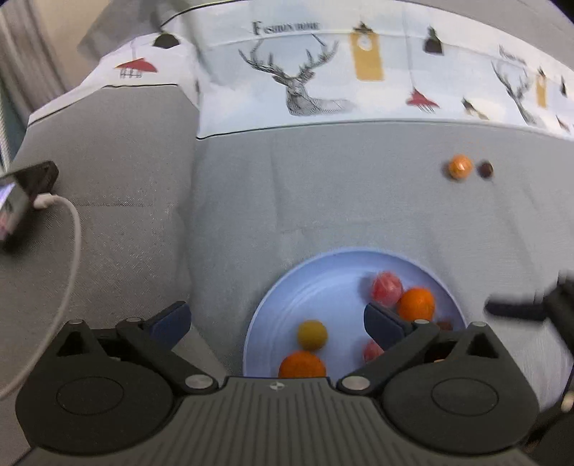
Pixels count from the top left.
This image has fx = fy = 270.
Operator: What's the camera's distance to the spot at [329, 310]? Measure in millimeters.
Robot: I'd estimate 230 mm.
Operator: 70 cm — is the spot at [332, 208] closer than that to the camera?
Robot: Yes
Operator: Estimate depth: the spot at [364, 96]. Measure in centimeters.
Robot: That's 44.1 cm.
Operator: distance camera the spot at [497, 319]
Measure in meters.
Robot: Close to 0.203 m.
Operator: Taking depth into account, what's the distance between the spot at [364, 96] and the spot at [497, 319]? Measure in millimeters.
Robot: 435 mm or so.
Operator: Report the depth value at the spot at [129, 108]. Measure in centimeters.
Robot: It's roughly 23.2 cm from the lens.
